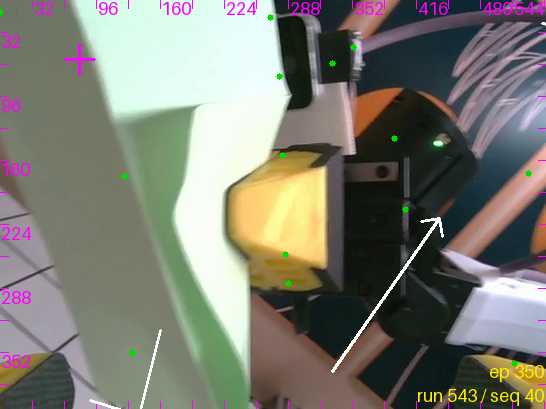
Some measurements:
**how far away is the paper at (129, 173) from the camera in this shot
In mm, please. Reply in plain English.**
Its depth is about 97 millimetres.

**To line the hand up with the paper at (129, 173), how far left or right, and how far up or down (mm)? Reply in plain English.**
Move 30 millimetres to the left and 38 millimetres up.

